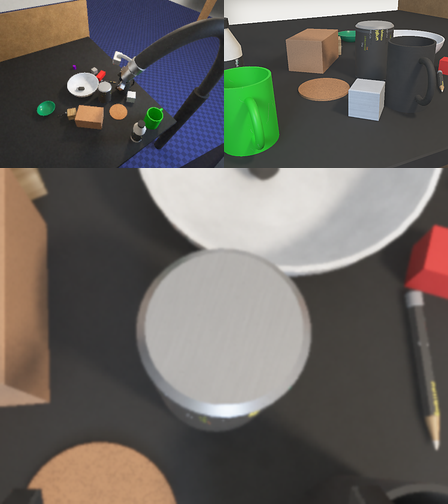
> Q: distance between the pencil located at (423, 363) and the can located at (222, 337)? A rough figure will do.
0.17 m
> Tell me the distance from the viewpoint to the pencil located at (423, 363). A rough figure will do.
0.30 m
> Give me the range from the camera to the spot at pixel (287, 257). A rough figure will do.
0.31 m
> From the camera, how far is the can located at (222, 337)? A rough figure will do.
0.19 m
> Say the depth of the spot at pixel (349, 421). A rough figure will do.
0.30 m
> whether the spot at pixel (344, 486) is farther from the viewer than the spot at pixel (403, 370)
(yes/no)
No
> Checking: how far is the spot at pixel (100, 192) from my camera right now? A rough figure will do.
0.33 m
